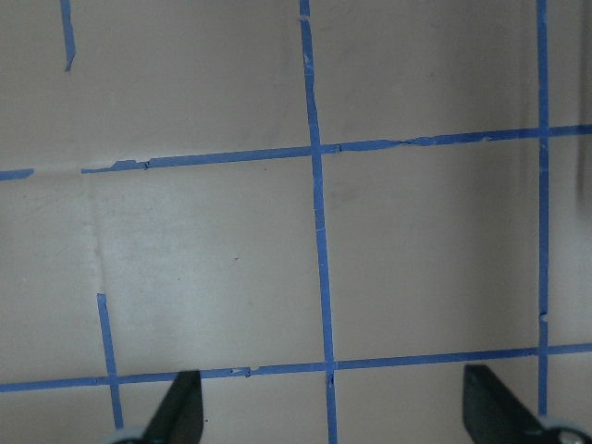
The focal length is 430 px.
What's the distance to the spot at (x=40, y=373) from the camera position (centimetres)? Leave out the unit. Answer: 49
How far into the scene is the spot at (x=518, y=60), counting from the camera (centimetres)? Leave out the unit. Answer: 44
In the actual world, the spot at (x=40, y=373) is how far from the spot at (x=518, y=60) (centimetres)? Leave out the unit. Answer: 62
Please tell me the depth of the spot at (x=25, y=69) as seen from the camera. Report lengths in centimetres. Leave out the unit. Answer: 44
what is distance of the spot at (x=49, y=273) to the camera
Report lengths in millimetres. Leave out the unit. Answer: 470
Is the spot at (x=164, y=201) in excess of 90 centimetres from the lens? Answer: no
